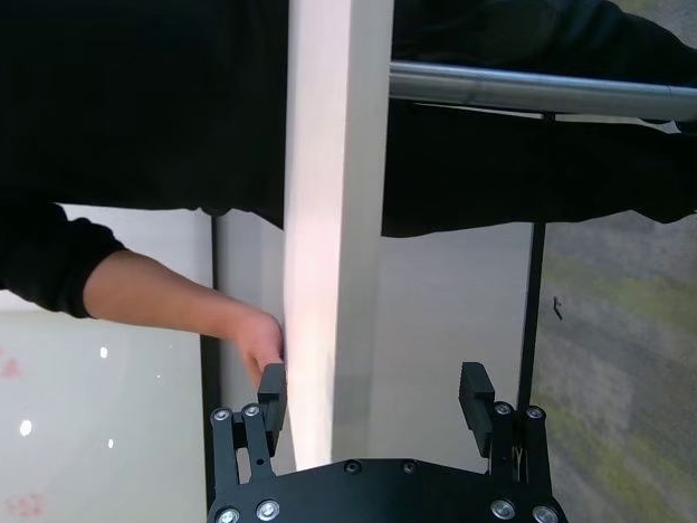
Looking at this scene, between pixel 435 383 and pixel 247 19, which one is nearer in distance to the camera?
pixel 247 19

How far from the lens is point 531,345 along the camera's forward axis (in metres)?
1.413

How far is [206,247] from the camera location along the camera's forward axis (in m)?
1.217

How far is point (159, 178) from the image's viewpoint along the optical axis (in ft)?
1.726

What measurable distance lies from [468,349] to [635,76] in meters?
0.958

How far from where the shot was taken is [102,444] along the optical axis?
127.8cm

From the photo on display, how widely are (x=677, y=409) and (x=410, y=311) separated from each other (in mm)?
684

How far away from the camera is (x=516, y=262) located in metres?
1.385

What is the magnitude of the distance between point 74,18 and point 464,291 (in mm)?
1190

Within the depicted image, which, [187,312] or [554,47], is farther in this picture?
[554,47]

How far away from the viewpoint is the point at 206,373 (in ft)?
4.187

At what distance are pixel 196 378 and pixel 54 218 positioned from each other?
848mm

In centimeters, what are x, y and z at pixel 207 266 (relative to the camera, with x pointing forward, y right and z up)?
(122.4, -39.5, -1.4)

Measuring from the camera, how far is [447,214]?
2.123 ft

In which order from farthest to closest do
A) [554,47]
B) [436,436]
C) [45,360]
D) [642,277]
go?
[436,436], [45,360], [642,277], [554,47]

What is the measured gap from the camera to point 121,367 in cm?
125.0

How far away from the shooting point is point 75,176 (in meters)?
0.496

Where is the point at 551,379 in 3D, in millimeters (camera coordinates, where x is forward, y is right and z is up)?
(1324, 616, -358)

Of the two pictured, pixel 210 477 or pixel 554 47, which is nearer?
pixel 554 47

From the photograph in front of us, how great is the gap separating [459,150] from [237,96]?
0.302 m

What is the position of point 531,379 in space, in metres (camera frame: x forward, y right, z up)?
(1.433, 0.600, -0.387)

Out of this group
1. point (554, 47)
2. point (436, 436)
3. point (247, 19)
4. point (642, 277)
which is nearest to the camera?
point (247, 19)

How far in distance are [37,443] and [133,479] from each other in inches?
11.49
